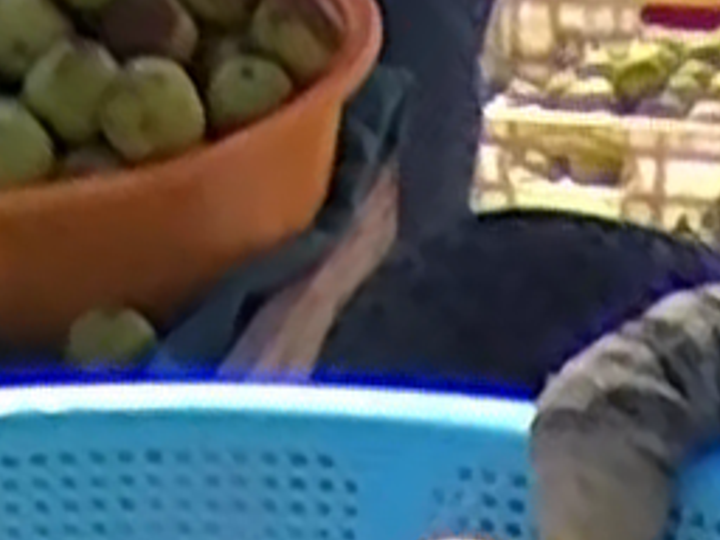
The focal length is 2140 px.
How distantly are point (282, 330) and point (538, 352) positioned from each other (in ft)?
0.777

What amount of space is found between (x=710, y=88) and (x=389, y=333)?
1102 millimetres

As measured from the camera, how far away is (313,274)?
87.1cm

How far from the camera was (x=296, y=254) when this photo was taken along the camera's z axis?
0.875 meters

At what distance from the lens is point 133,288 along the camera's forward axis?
0.817 m

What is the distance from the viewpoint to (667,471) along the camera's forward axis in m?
0.361

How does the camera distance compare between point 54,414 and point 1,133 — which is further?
point 1,133

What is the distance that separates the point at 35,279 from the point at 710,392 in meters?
0.479

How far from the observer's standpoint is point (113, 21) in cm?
84.5

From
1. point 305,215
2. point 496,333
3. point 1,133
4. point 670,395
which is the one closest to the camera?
point 670,395

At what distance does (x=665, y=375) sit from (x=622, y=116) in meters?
1.253

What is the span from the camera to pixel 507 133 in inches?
61.95

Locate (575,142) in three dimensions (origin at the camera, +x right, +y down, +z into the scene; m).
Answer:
(0.157, -0.093, 1.597)

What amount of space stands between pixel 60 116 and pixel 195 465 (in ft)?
1.327

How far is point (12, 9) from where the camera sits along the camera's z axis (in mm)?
853

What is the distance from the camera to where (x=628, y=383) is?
1.198 ft

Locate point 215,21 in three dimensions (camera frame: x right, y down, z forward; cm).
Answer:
(-5.7, -9.8, 84.3)

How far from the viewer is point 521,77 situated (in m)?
1.949

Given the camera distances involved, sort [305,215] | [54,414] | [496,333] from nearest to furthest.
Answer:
[54,414] < [496,333] < [305,215]

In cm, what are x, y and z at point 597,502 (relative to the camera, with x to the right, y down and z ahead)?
(3.9, 3.8, 35.7)

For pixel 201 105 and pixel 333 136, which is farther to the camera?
pixel 333 136

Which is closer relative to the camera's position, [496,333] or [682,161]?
[496,333]

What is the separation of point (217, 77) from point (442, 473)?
1.446 feet
